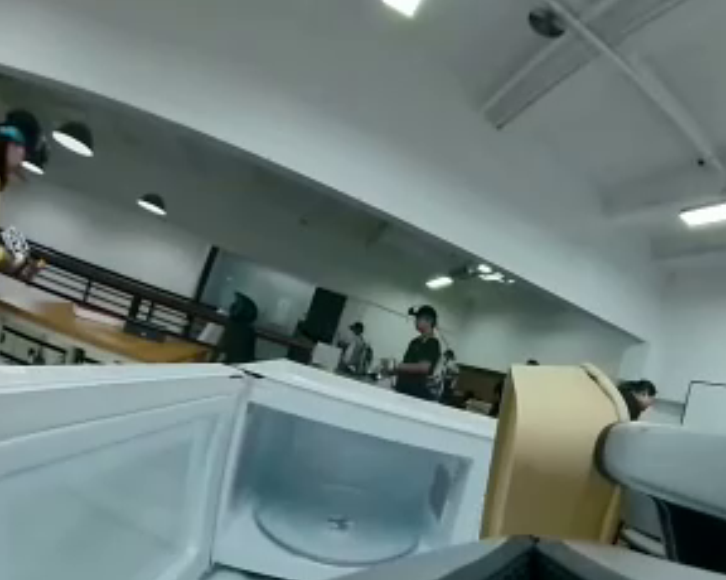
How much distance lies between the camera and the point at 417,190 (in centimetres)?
317.4

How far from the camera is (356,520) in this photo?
0.563 metres

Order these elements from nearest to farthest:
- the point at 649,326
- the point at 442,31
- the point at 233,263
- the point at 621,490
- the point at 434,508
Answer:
the point at 621,490 → the point at 434,508 → the point at 442,31 → the point at 649,326 → the point at 233,263

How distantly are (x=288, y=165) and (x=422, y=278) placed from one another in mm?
3529

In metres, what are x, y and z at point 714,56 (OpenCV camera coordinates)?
(2.003, -1.676, 1.598)

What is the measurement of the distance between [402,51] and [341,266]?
12.037 feet

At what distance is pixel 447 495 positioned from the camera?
1.641ft

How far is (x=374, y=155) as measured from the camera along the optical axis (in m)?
3.136

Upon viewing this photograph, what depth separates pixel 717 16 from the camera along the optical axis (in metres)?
1.394

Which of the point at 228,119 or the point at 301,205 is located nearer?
the point at 228,119

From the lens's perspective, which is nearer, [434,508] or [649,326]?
[434,508]

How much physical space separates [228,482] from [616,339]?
4664 millimetres

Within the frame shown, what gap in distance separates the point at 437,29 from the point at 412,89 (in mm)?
536

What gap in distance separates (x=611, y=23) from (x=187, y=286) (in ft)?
20.648

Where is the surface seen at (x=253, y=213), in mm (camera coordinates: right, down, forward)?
(-1683, -1160, 6273)

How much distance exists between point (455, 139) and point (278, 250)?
3714 mm

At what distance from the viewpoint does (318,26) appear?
121.56 inches

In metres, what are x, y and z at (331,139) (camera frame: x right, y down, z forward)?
(-0.285, -1.148, 3.092)

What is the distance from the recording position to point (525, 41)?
8.319 ft

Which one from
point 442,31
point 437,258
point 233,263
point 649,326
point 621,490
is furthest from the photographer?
point 233,263

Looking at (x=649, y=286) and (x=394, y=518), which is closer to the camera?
(x=394, y=518)

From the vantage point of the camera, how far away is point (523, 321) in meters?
5.230

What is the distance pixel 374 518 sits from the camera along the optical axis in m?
0.581
